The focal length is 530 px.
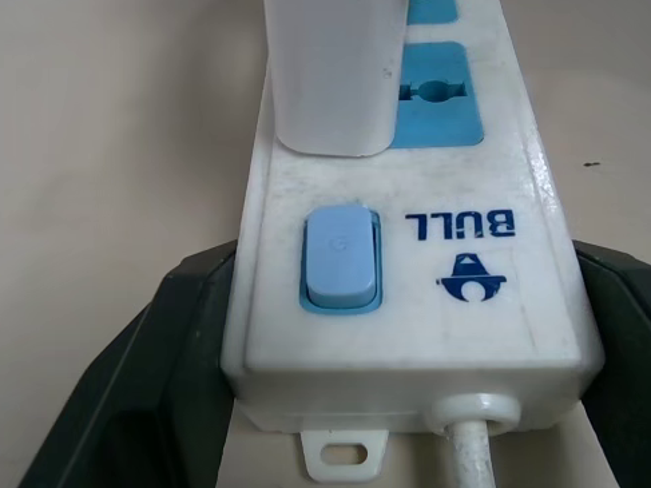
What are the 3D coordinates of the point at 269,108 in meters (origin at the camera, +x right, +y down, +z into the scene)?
(-0.012, -0.029, 0.110)

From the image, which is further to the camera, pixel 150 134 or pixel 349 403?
pixel 150 134

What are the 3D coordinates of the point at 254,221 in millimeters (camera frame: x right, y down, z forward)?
(-12, -4, 93)

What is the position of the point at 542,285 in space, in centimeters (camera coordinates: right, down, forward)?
(3.4, 0.6, 8.1)

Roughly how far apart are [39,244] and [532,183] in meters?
0.108

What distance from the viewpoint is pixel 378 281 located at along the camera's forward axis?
3.29 inches

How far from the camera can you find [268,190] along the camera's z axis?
97mm

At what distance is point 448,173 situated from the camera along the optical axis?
9.5 centimetres

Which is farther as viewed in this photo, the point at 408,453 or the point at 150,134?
the point at 150,134

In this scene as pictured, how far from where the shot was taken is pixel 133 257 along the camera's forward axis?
0.120 metres

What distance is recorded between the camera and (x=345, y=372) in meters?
0.078

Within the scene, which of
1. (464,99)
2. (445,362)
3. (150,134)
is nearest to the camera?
(445,362)

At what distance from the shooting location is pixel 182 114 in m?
0.144

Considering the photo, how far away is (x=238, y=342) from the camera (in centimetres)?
8.1

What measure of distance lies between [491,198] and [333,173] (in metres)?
0.029

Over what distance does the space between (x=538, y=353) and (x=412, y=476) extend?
32 mm

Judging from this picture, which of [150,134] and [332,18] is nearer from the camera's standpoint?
[332,18]

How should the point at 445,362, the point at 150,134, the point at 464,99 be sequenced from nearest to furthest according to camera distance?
the point at 445,362
the point at 464,99
the point at 150,134

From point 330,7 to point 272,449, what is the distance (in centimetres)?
7.4

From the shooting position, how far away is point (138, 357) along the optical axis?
0.067 metres

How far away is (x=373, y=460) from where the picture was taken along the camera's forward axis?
0.292ft
